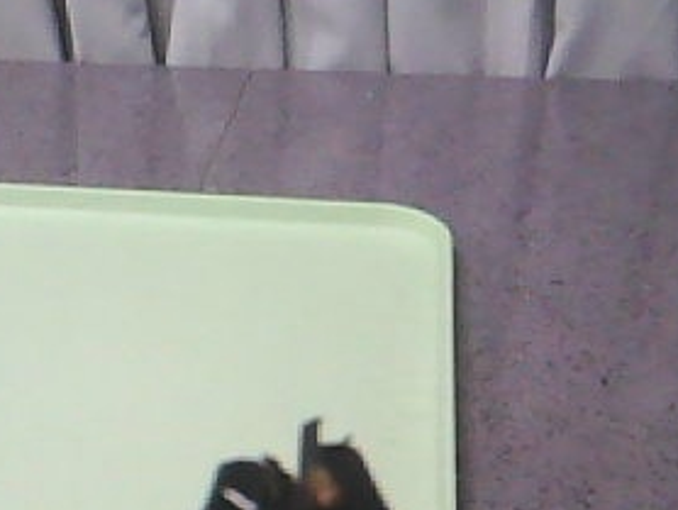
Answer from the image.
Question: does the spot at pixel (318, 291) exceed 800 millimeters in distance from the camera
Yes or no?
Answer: no

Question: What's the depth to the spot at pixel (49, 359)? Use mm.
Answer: 469 millimeters

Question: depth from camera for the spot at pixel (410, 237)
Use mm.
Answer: 567 millimeters

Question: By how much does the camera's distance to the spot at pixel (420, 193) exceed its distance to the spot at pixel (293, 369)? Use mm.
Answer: 152 millimeters

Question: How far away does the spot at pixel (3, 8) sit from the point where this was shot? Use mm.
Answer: 801 millimeters

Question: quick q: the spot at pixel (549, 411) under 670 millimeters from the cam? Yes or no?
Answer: yes

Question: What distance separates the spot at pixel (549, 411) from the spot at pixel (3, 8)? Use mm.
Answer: 517 millimeters

